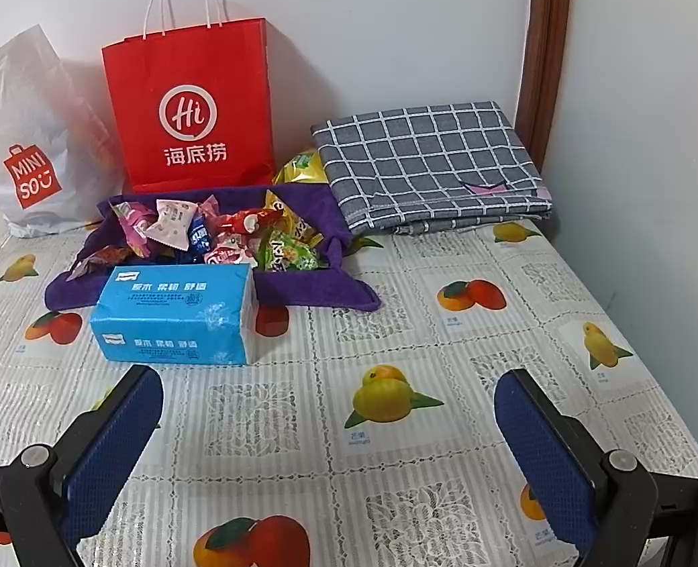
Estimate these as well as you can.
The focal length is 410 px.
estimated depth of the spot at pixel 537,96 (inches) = 24.9
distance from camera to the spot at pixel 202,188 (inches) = 22.6
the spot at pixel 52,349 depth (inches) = 14.5
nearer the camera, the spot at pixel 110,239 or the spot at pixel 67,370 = spot at pixel 67,370
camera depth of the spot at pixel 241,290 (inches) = 14.6
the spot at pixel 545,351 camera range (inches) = 15.1
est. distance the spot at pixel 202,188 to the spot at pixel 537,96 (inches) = 23.4
